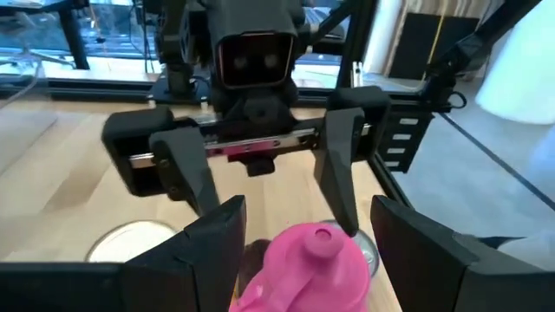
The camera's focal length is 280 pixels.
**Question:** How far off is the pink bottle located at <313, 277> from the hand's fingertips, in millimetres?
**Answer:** about 32 mm

